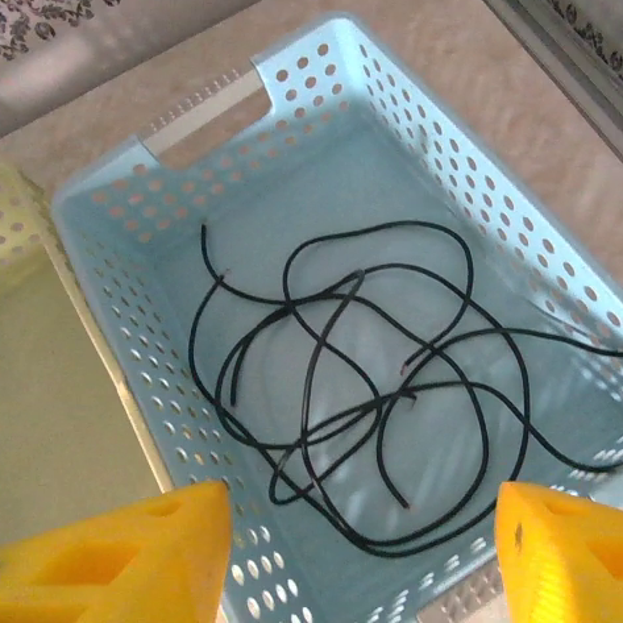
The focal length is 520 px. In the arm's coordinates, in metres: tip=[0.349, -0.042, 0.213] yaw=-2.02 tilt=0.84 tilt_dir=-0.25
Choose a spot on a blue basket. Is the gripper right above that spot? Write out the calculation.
Blue basket: pixel (109, 281)
Where the gripper would land: (438, 511)
Gap right in the picture: about -0.173 m
Gap up in the picture: about 0.121 m
Picture right, in the arm's axes = (cos(yaw), sin(yaw)) = (cos(-2.02), sin(-2.02)) = (-0.434, -0.901)
Picture up, in the arm's axes = (-sin(yaw), cos(yaw)) = (0.901, -0.434)
Move = gap right * picture right + gap up * picture up = -0.173 * (-0.434, -0.901) + 0.121 * (0.901, -0.434) = (0.184, 0.103) m
Goal = tip + move = (0.349, -0.042) + (0.184, 0.103) = (0.533, 0.061) m
Distance to move = sqrt(0.184^2 + 0.103^2) = 0.211 m
Lined up (within 0.02 m)? 0.211 >= 0.02, so no
